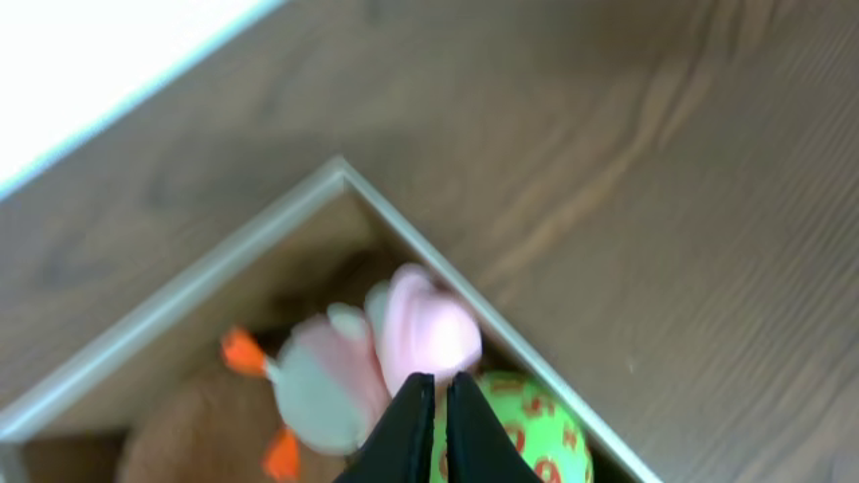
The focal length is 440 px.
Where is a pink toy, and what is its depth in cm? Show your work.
Position in the image: (424, 326)
Edges: (376, 336), (467, 312)
Size in pixels = √((467 − 376)² + (336 − 312)²) = 94 px
Actual size ≈ 4.0 cm
Distance from the camera = focal length × actual size / size in pixels = 440 × 4.0 / 94 = 18.7 cm
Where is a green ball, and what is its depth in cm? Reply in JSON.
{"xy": [544, 430], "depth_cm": 14.8}
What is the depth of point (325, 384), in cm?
18.4
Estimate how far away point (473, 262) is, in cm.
29.0
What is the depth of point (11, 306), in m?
0.309
